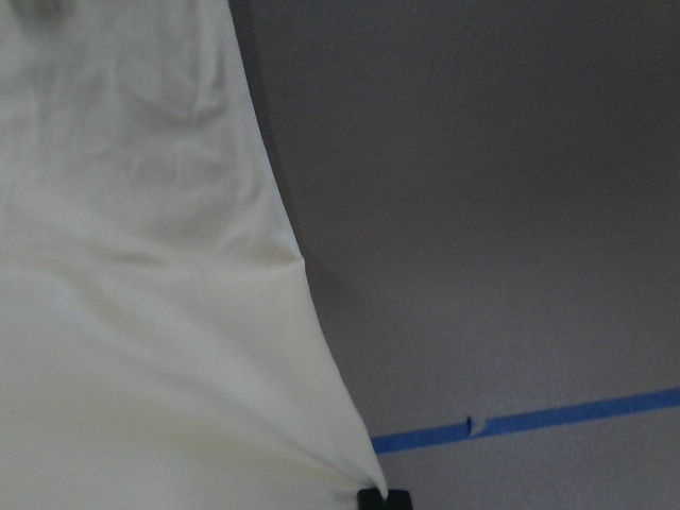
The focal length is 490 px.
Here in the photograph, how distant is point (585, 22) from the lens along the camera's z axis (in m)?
0.224

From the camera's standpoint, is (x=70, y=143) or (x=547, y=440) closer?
(x=70, y=143)

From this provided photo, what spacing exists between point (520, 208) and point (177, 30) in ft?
0.603

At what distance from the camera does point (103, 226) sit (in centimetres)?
24.6

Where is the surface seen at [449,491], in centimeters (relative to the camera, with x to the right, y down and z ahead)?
(6.0, 13.2, 27.3)

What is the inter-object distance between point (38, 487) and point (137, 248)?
14.7 centimetres

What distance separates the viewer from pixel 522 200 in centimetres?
24.1

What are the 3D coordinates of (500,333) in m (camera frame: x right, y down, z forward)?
(0.083, 0.041, 0.255)

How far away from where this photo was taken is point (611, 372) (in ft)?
0.845

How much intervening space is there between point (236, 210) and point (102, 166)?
0.224 ft

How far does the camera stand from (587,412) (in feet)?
0.859

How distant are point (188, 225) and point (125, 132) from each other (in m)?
0.053

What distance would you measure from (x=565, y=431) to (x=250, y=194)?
0.209 meters

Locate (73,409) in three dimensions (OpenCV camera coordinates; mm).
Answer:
(-142, 83, 260)

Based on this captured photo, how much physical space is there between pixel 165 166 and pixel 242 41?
0.229ft

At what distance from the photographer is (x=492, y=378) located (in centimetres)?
26.0

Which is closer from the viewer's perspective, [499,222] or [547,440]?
[499,222]

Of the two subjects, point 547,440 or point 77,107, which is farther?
point 547,440

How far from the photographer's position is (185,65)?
0.758 feet

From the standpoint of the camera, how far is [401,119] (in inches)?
9.26

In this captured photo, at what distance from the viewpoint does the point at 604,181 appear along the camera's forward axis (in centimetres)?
23.9
